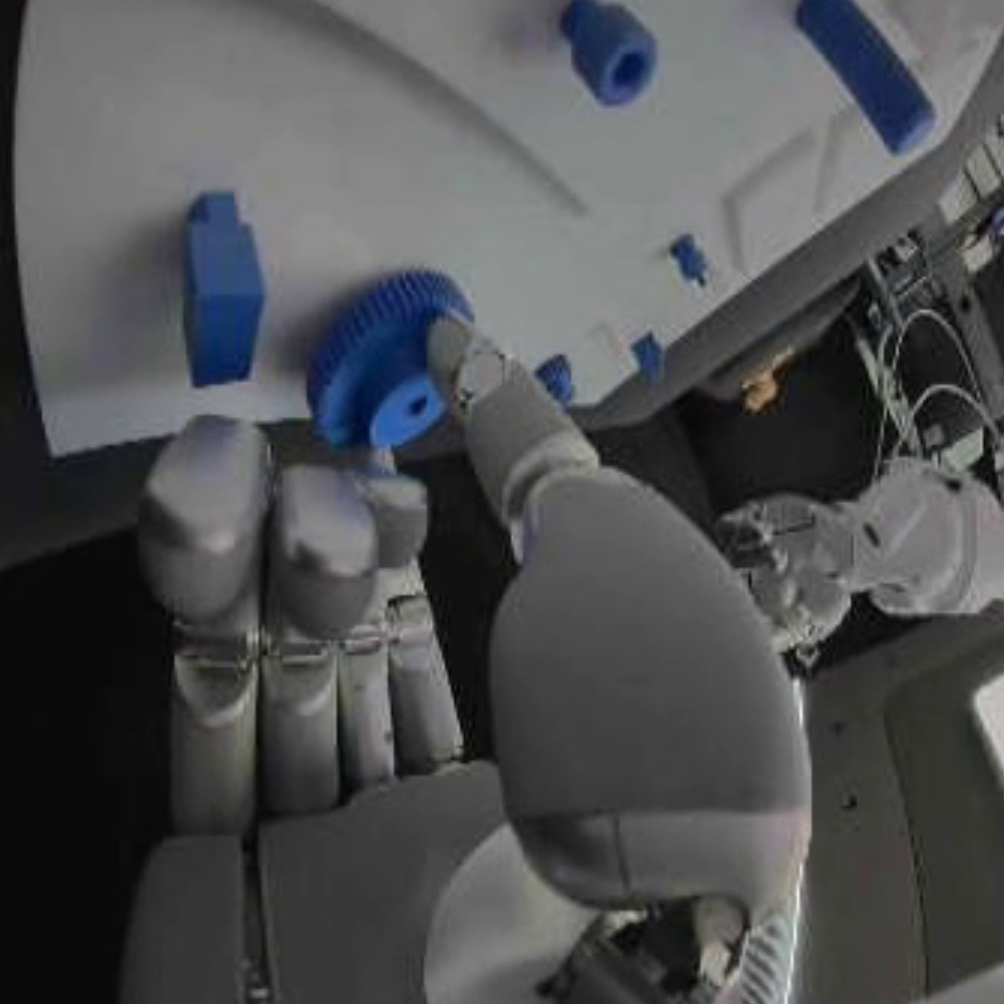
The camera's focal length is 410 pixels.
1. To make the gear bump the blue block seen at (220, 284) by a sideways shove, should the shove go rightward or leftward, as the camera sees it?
leftward
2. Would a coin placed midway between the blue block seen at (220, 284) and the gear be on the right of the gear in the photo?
no
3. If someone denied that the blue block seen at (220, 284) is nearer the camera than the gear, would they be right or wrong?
wrong
